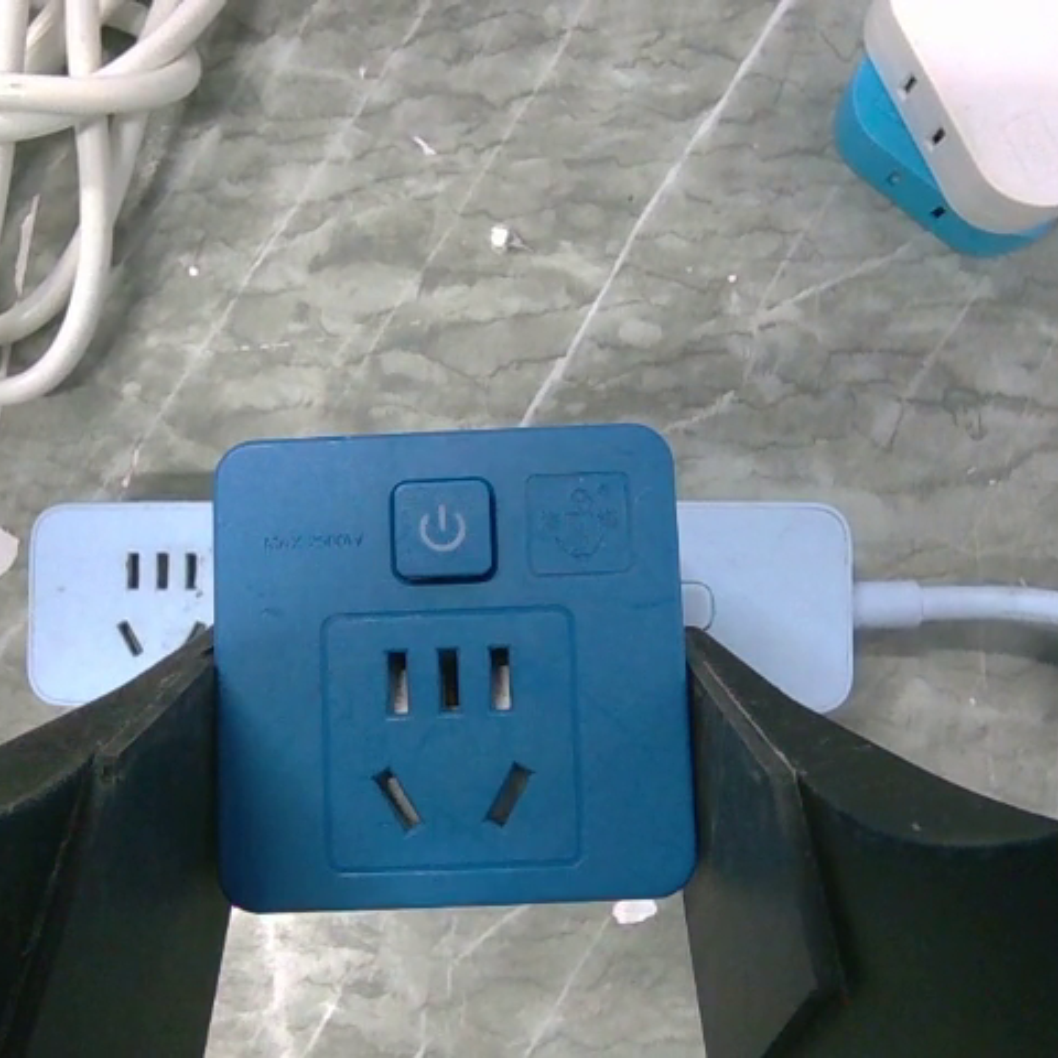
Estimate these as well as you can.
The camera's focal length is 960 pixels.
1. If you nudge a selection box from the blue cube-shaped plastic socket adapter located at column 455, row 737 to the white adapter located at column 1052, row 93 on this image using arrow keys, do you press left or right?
right
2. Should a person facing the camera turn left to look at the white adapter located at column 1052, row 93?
yes
